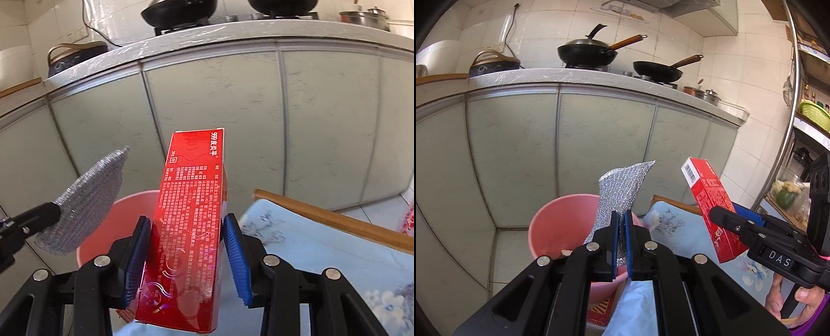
<question>From the camera's point of view, is the long red carton located at 188,224 or the surface at 207,291 farther away?</question>
<answer>The long red carton located at 188,224.</answer>
<question>Camera-wise, the surface at 349,167 or the bin located at 133,203, which is closer?</question>
<answer>The bin located at 133,203.</answer>
<question>Can you tell me whether the surface at 132,221 or the surface at 359,132 is closer to the camera?</question>
<answer>The surface at 132,221.</answer>
